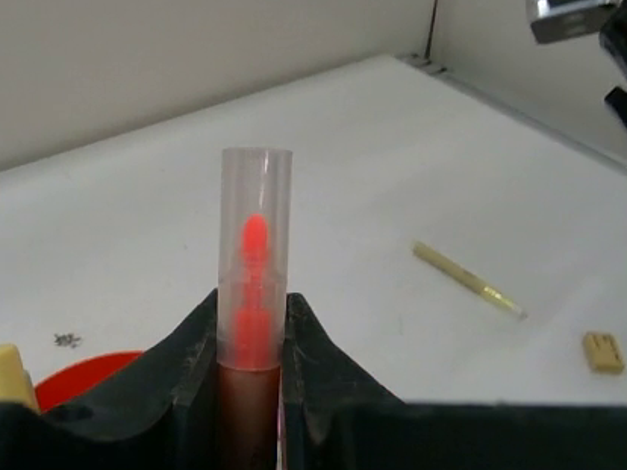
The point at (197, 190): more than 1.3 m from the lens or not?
No
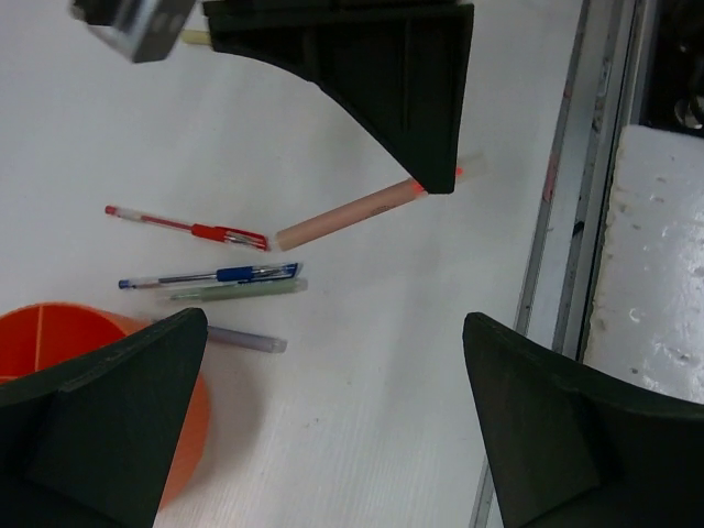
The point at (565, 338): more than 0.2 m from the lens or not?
Yes
